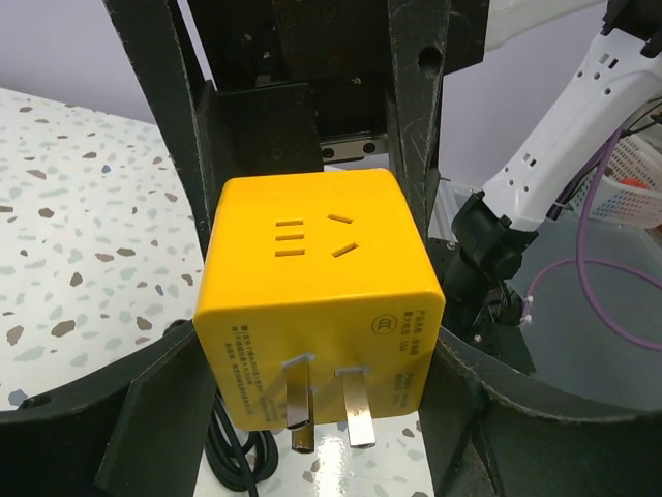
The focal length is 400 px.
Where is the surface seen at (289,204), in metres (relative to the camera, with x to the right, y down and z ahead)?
(-0.014, -0.014, 0.119)

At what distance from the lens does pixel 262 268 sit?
3.90 inches

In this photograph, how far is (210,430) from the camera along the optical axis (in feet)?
1.127

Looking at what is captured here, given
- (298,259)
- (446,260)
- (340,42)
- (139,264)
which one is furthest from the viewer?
(446,260)

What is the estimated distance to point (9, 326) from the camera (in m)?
0.373

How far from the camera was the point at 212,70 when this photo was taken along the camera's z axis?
0.543 feet

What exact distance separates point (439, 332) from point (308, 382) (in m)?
0.039

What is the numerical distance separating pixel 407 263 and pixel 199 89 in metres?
0.100

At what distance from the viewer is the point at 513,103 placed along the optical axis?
68.6cm

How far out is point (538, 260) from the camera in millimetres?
674

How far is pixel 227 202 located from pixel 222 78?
7.6 cm

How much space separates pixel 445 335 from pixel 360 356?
0.025 m

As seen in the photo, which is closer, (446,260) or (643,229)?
(446,260)

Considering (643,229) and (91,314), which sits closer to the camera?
(91,314)

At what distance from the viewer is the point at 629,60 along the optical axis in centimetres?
34.4

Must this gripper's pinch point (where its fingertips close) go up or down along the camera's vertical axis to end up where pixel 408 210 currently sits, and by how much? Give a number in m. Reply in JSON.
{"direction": "up", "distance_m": 0.036}

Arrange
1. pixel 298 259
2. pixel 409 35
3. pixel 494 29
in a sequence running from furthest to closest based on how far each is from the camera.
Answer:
pixel 494 29 → pixel 409 35 → pixel 298 259

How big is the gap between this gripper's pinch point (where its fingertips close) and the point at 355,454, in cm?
28.1

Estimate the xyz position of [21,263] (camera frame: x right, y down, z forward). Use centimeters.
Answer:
(-33.6, 1.2, 42.3)

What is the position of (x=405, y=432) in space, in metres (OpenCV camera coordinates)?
(0.069, 0.181, 0.403)

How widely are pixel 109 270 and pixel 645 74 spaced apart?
21.88 inches

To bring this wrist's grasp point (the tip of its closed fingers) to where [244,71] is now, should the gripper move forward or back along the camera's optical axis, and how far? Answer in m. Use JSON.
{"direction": "forward", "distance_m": 0.018}

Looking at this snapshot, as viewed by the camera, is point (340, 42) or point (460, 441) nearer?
point (460, 441)

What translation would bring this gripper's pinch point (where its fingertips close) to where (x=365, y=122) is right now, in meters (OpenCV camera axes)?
(0.021, -0.084, 0.037)

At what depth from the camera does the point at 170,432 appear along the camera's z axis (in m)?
0.093

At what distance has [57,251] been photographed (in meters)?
0.446

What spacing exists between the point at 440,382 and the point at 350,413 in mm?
24
